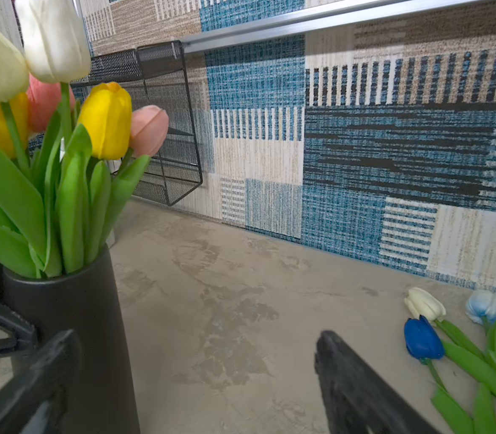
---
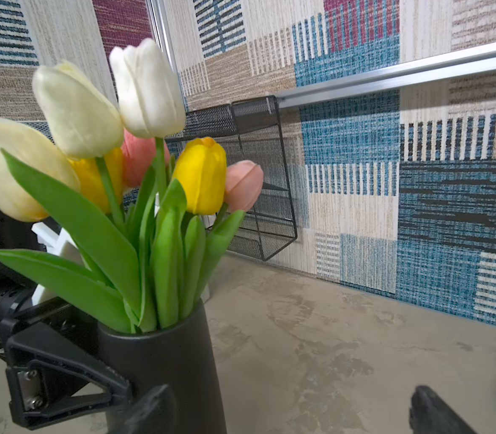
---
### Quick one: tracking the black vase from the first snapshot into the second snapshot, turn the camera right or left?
right

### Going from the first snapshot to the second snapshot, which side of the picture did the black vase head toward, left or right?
right

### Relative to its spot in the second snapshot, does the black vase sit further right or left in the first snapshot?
left

